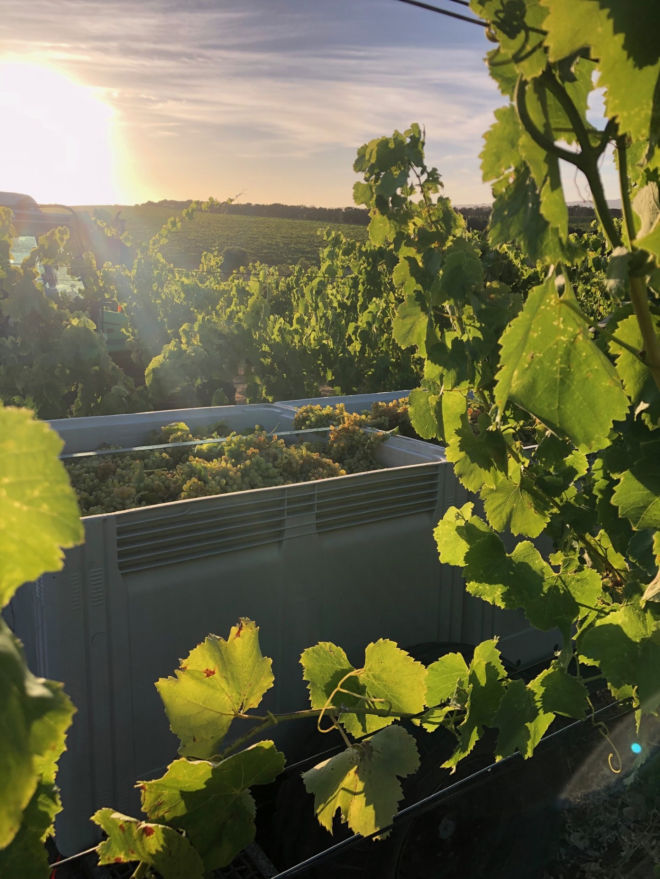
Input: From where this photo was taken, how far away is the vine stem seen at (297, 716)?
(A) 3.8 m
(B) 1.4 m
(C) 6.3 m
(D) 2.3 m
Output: (B)
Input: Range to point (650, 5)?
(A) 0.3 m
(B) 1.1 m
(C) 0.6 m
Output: (B)
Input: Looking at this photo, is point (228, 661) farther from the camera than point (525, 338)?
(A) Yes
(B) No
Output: (A)
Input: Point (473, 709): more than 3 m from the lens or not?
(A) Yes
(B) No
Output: (B)
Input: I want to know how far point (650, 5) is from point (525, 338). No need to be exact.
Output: 0.3 m
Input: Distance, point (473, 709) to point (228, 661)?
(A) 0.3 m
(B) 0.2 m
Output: (A)
